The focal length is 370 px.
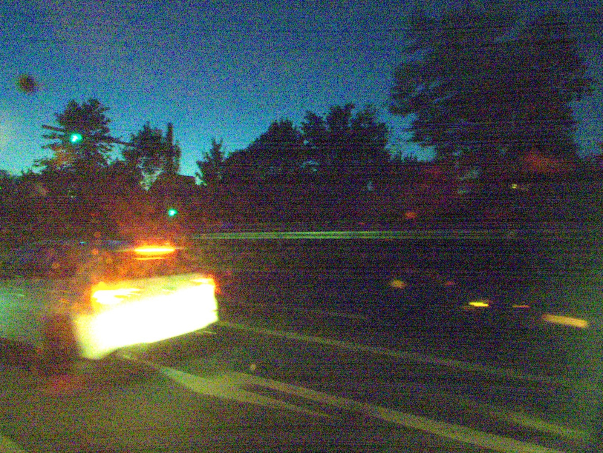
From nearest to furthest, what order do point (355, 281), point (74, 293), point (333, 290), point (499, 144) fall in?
point (74, 293), point (333, 290), point (355, 281), point (499, 144)

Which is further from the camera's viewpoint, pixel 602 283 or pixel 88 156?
pixel 88 156

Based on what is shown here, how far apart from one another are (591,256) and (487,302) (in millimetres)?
4873

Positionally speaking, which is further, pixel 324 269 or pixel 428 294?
pixel 324 269

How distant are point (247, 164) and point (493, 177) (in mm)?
37060

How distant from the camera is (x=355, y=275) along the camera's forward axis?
13.3 m

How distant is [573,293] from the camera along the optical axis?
9865 millimetres

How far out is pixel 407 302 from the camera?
8503 mm

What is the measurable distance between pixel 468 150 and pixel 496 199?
95.5 inches

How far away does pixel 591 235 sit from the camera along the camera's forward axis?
1118cm

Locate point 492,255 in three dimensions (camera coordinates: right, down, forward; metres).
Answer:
(6.37, 0.92, 12.24)

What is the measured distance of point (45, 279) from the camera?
4326mm

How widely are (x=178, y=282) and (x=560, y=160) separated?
113 feet

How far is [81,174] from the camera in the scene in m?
33.4

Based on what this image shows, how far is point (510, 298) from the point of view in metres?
9.29

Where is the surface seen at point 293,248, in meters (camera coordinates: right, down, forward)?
(-0.38, 0.98, 17.28)

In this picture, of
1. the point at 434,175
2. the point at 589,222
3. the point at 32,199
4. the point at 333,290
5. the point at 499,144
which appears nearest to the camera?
the point at 333,290

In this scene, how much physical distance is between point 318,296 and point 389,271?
15.6ft

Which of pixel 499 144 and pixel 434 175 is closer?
pixel 499 144

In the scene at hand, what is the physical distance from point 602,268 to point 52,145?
126ft

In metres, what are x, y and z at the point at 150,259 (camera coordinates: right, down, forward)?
(-1.83, 0.39, 4.52)

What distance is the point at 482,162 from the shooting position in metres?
16.8

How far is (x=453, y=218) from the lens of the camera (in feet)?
43.9
